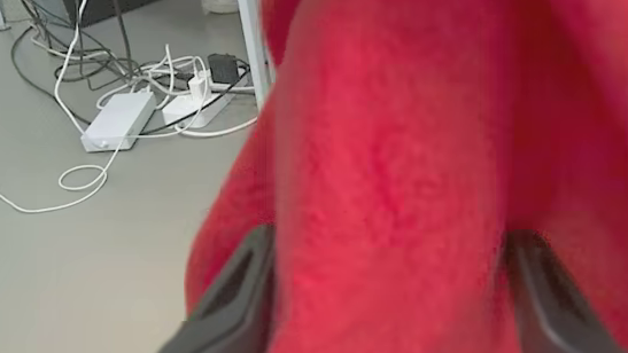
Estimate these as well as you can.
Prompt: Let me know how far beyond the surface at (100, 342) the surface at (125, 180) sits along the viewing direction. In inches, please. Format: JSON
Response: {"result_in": 12.7}

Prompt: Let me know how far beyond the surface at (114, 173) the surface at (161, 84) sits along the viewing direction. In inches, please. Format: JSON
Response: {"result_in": 11.0}

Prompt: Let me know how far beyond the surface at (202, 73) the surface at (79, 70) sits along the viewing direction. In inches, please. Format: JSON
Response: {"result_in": 8.8}

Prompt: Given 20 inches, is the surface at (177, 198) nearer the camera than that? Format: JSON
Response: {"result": false}

